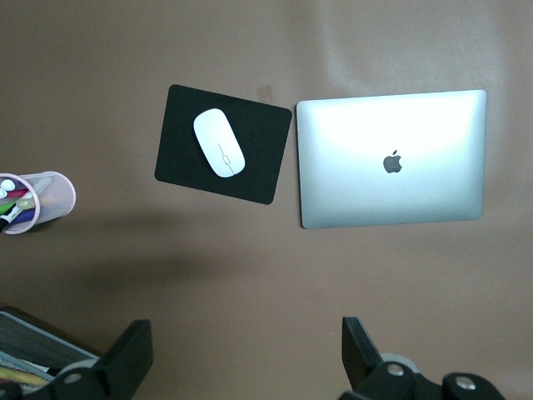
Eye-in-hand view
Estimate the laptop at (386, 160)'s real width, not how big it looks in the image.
about 20.9 centimeters

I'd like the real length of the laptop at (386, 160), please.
about 30.0 centimeters

